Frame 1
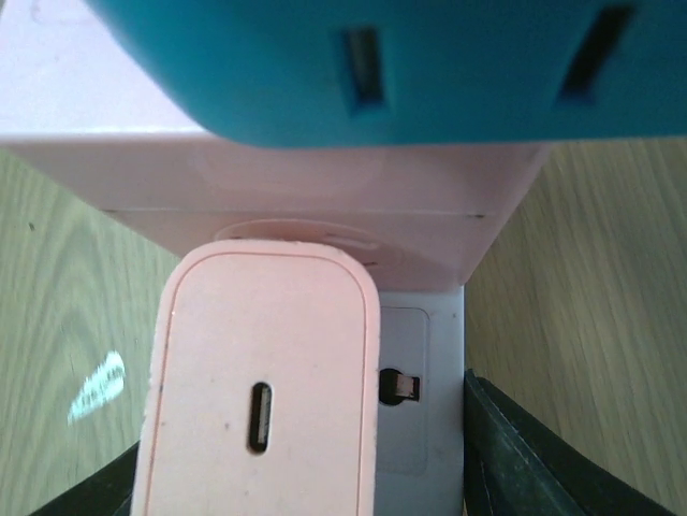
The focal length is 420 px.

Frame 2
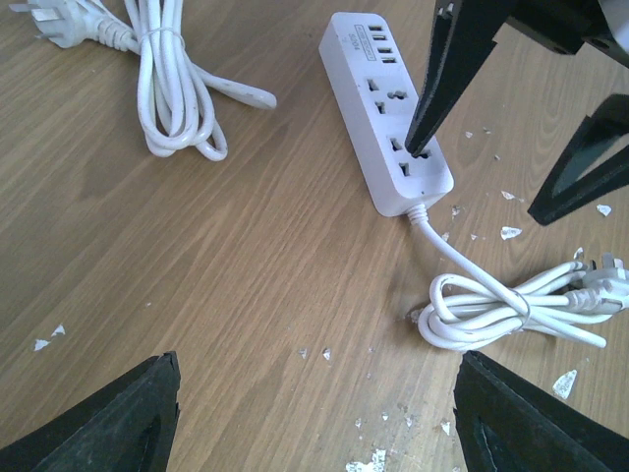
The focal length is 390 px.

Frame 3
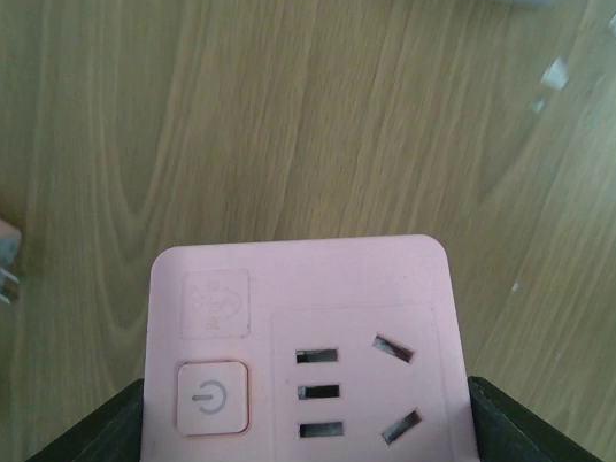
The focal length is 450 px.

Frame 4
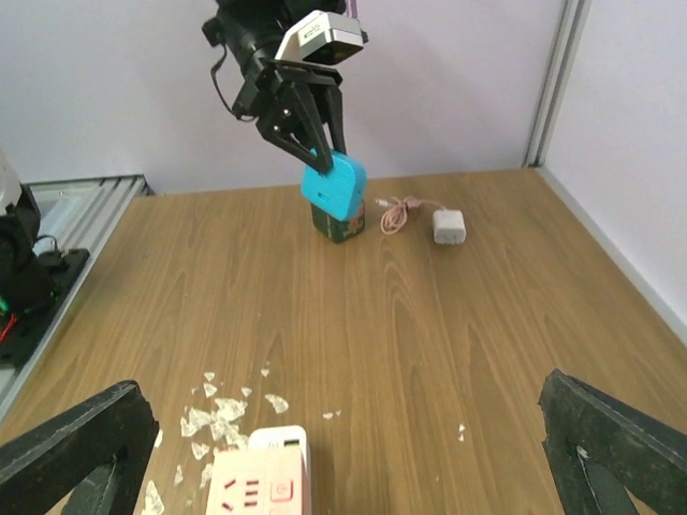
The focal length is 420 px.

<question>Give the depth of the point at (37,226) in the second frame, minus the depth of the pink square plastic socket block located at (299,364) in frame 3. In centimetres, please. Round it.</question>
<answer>13</answer>
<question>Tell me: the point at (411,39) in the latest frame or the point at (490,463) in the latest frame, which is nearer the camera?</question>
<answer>point at (490,463) in the latest frame</answer>
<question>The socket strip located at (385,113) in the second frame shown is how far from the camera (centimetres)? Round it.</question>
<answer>27</answer>
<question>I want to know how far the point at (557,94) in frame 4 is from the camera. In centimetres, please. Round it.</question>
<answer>69</answer>
